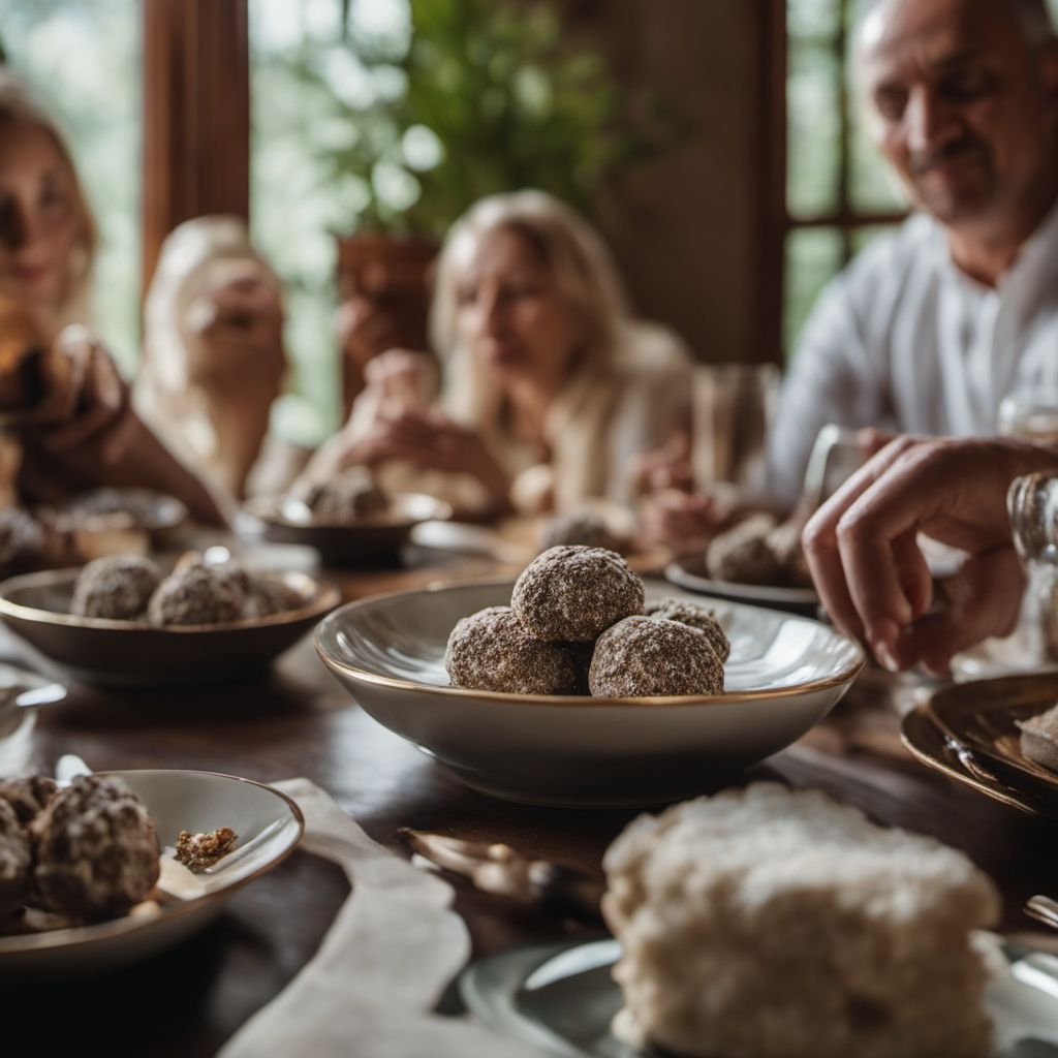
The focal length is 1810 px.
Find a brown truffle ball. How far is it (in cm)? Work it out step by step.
Pixel: (94, 849)
Endpoints: (86, 918), (102, 776)
Size in the image = √((102 - 86)² + (918 - 776)²) = 143 px
Actual size ≈ 5.0 cm
Distance = focal length × actual size / size in the image = 1810 × 5.0 / 143 = 63.3 cm
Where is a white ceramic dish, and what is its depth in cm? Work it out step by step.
Pixel: (583, 724)
Endpoints: (338, 678), (820, 716)
Size in the image = √((820 - 338)² + (716 - 678)²) = 483 px
Actual size ≈ 19.5 cm
Distance = focal length × actual size / size in the image = 1810 × 19.5 / 483 = 73.1 cm
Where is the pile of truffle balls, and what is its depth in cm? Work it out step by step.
Pixel: (588, 634)
Endpoints: (453, 630), (728, 644)
Size in the image = √((728 - 453)² + (644 - 630)²) = 275 px
Actual size ≈ 11.4 cm
Distance = focal length × actual size / size in the image = 1810 × 11.4 / 275 = 75.0 cm
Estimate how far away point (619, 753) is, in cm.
71.3
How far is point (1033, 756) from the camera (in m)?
0.740
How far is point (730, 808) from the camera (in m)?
0.625
